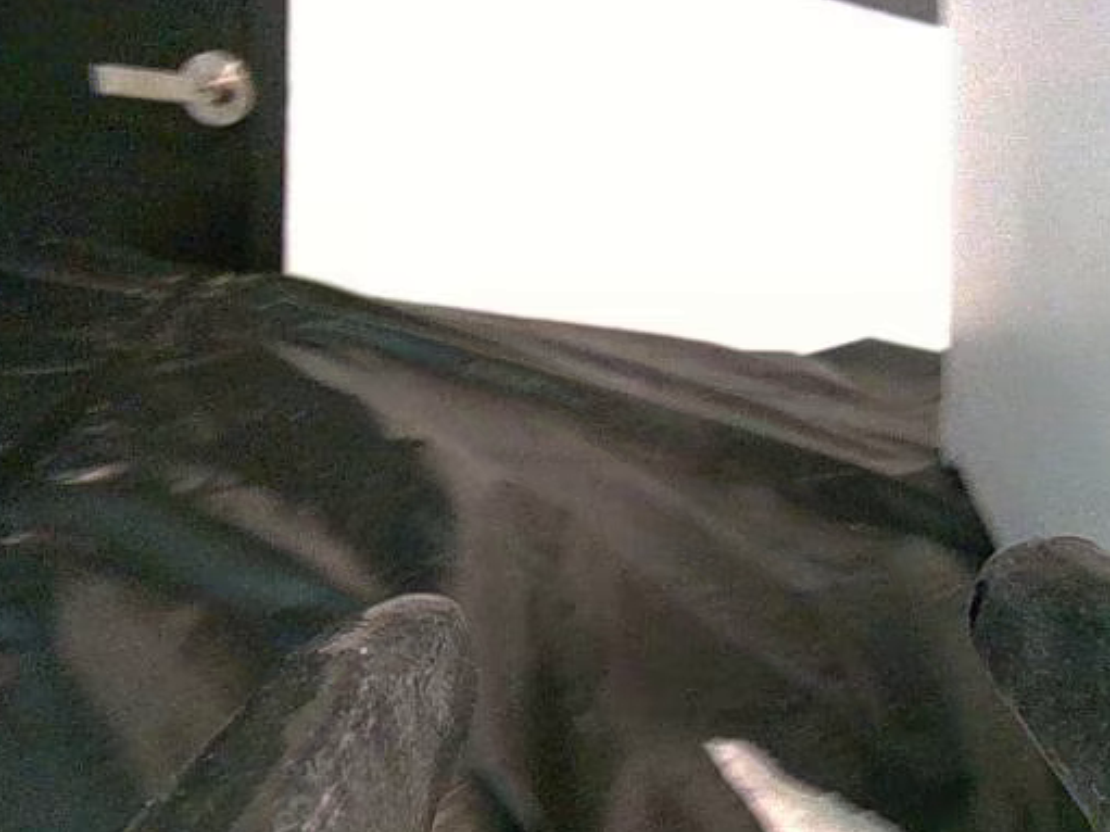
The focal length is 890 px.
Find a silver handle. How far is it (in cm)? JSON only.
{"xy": [213, 85], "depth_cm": 76.8}
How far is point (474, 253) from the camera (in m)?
0.827
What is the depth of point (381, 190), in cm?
79.9
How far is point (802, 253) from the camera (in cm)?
86.1
